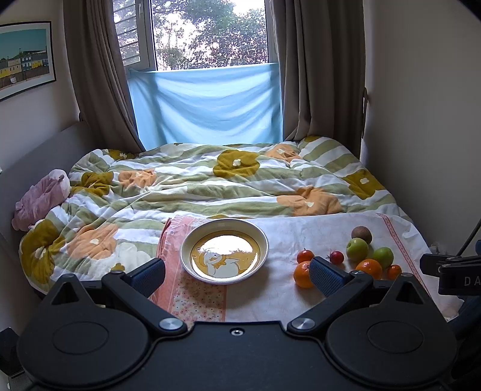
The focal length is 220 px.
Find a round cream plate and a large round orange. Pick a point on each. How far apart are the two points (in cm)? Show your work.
Round cream plate: pixel (224, 250), depth ~ 52.2 cm
Large round orange: pixel (301, 272), depth ~ 41.6 cm
Difference across the image ~ 15.8 cm
Depth difference = 52.2 - 41.6 = 10.6 cm
Straight-line distance = sqrt(difference across the image**2 + depth difference**2) = sqrt(15.8**2 + 10.6**2) = 19.0 cm
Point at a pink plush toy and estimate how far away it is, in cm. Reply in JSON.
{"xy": [50, 192], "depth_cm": 83.7}
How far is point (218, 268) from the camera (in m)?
0.477
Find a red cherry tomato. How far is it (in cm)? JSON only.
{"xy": [304, 255], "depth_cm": 45.7}
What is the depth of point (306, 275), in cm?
40.7
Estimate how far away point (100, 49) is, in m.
1.059
